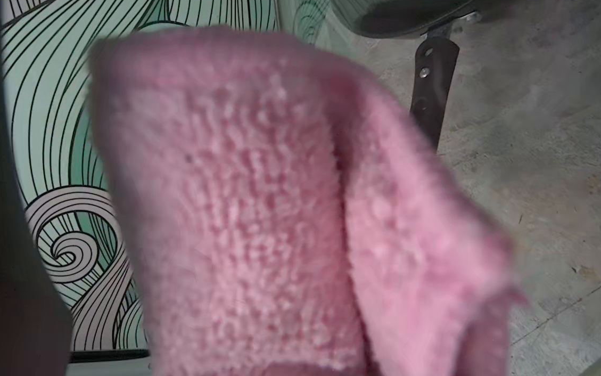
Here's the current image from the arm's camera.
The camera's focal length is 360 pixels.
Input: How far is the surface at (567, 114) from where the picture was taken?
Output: 28.6 cm, roughly.
